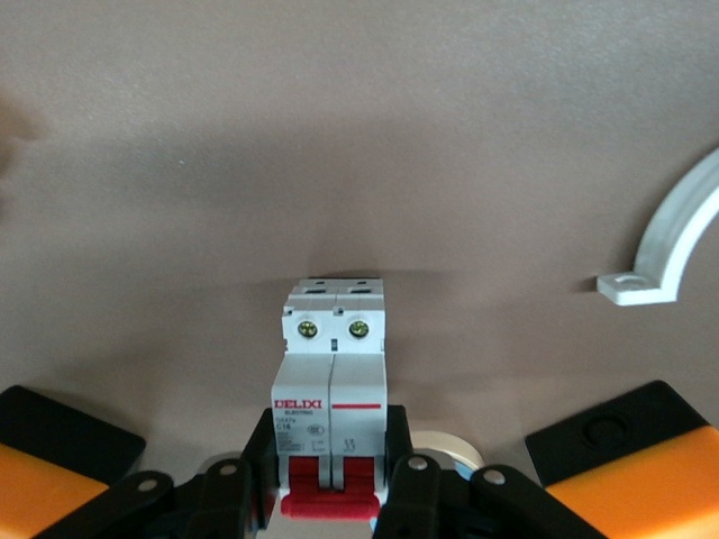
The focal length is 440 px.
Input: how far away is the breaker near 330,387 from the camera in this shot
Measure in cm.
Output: 13.5 cm
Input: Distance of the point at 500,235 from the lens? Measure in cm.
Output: 18.0 cm
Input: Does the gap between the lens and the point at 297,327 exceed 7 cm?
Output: Yes
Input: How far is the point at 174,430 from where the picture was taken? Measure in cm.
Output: 22.9 cm
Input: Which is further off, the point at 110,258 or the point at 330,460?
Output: The point at 110,258
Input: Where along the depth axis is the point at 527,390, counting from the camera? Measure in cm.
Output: 20.5 cm
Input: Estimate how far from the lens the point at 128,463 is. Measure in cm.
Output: 22.2 cm
